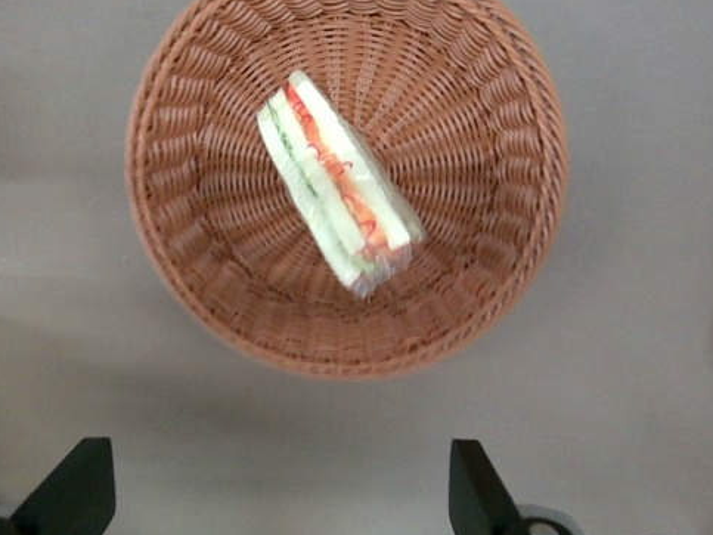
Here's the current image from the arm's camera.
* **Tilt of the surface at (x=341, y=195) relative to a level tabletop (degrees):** 41
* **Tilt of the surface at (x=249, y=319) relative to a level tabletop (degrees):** 58
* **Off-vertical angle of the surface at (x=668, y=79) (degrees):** 90
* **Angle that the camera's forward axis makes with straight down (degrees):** 20
